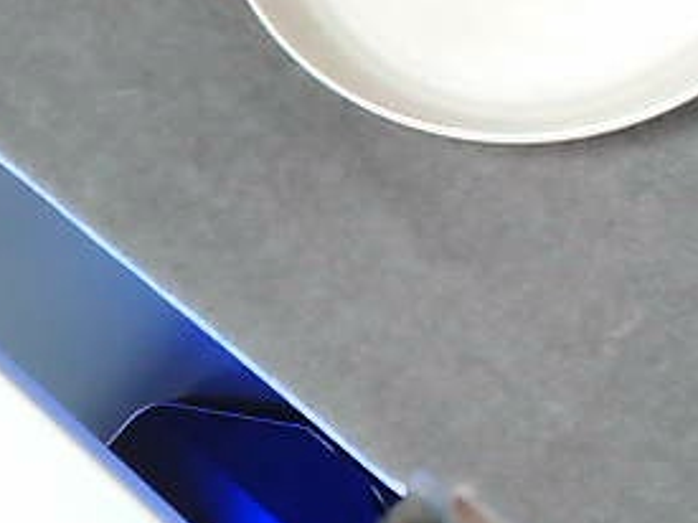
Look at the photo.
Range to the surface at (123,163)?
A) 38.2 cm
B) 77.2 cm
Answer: A) 38.2 cm
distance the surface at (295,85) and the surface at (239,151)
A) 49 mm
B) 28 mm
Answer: B) 28 mm
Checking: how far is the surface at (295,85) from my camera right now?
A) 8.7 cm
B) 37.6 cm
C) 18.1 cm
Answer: B) 37.6 cm
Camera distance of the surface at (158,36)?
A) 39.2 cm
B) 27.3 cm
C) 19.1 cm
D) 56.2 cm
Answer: A) 39.2 cm
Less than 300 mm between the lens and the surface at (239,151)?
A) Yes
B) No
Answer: B) No
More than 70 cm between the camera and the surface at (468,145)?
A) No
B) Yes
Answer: A) No
